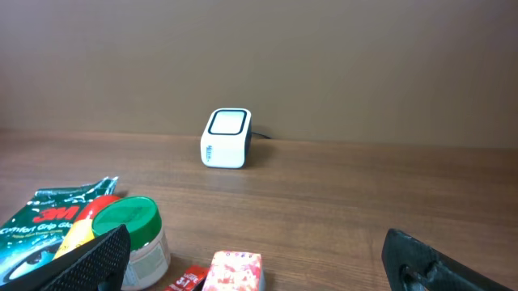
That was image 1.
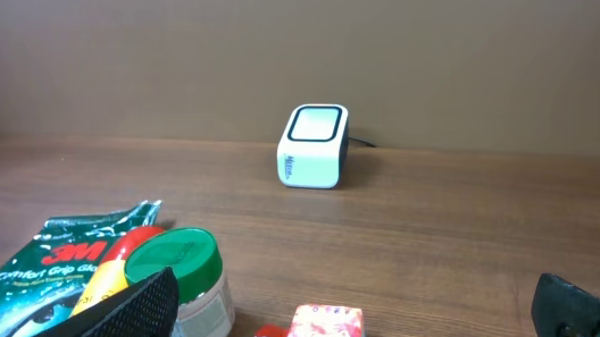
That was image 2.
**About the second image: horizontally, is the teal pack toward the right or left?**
Left.

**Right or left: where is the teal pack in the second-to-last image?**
Left.

